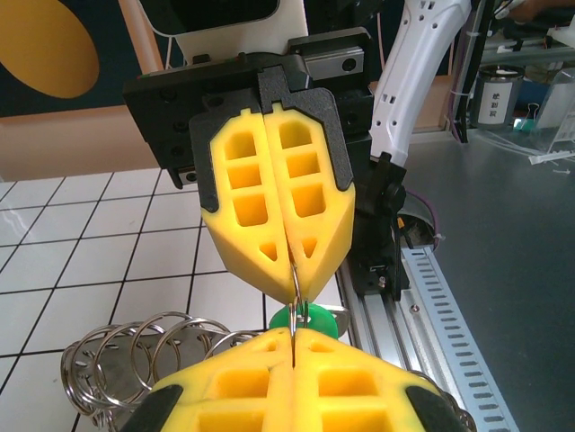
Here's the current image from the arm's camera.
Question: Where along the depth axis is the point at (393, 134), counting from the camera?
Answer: about 16.0 inches

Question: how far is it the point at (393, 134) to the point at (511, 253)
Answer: about 10.0 inches

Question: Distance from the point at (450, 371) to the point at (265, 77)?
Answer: about 14.8 inches

